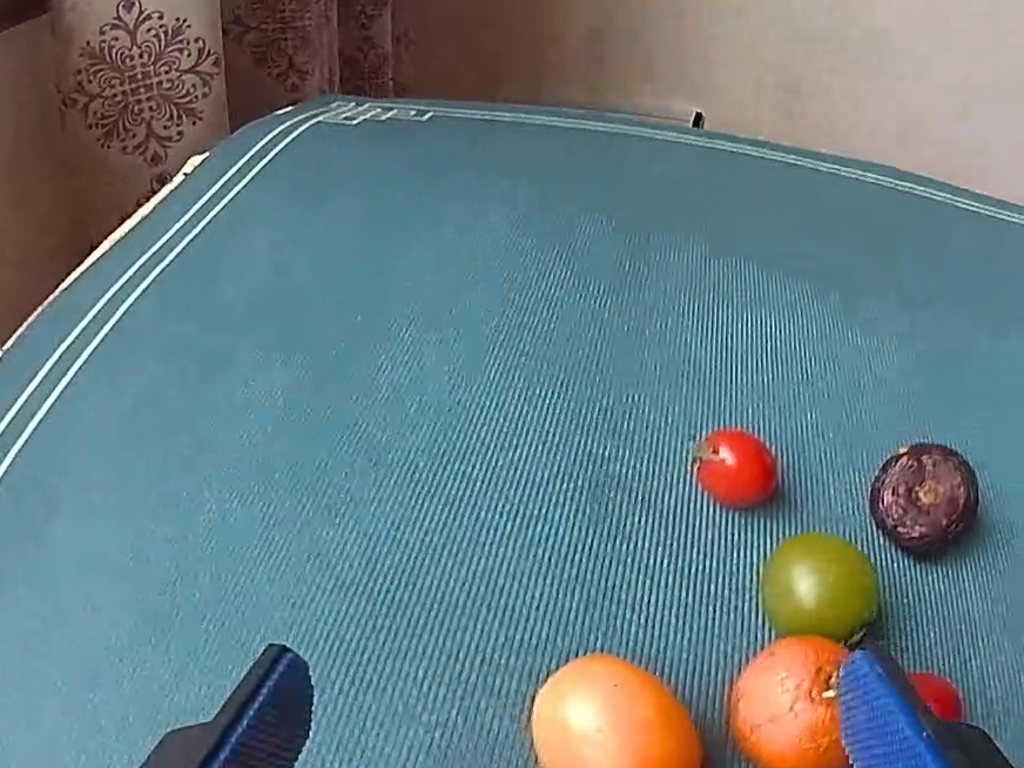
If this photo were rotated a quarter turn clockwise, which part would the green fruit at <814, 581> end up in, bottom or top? bottom
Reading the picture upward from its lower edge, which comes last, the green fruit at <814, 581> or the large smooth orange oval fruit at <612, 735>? the green fruit
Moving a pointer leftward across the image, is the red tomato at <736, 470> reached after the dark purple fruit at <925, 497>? yes
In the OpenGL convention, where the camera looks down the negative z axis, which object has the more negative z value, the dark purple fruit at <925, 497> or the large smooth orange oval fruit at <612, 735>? the dark purple fruit
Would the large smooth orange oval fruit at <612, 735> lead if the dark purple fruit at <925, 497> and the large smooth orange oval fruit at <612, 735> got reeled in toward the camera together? yes
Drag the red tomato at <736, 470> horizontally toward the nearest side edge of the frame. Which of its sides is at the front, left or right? right
